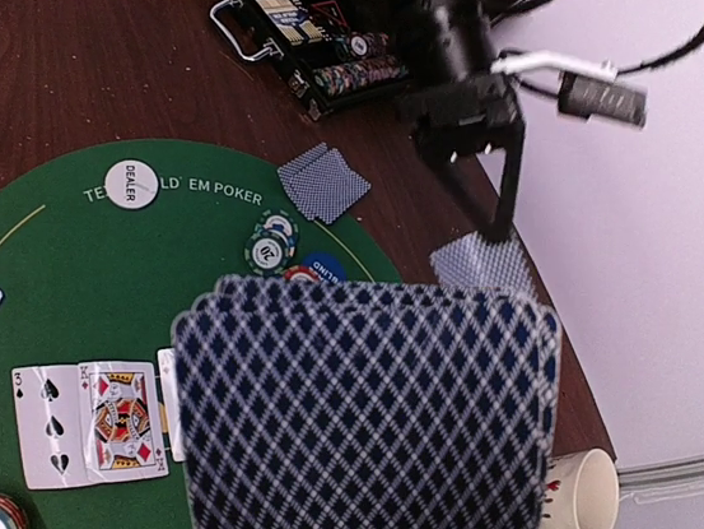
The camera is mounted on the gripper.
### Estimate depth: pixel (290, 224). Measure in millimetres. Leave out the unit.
402

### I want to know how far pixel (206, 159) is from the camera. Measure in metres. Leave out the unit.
0.383

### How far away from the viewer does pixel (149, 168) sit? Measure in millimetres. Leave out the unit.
345

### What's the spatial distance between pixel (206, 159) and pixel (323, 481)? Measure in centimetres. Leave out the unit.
37.7

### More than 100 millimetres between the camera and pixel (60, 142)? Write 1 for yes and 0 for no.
1

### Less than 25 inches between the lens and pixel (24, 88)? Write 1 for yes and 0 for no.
1

